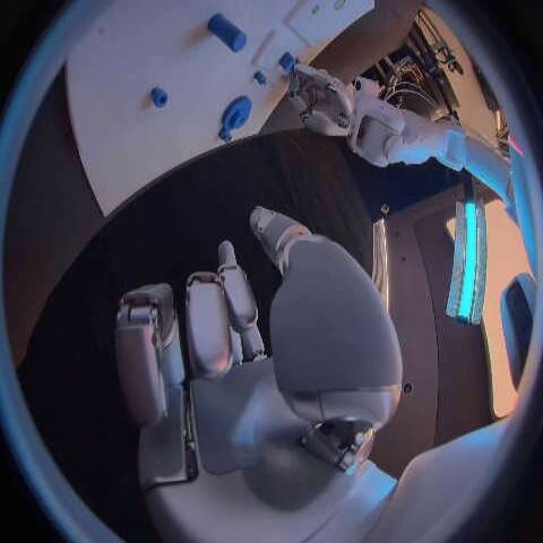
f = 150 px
The spot at pixel [167, 210] has a depth from the camera of 0.223 m.
The distance from the camera to the spot at pixel [204, 135] is 0.213 m.
Measured from the camera, the spot at pixel [238, 101] sits behind the spot at pixel [152, 125] by 0.080 m.
The z-distance from the camera to the spot at pixel [188, 182] is 0.247 m.
Measured from the camera, the spot at pixel [220, 138] is 0.258 m away.
The camera depth at the spot at pixel [196, 145] is 0.220 m.
Measured in 3D, the distance from the spot at pixel [152, 125] to the spot at pixel [167, 210] is 0.128 m.
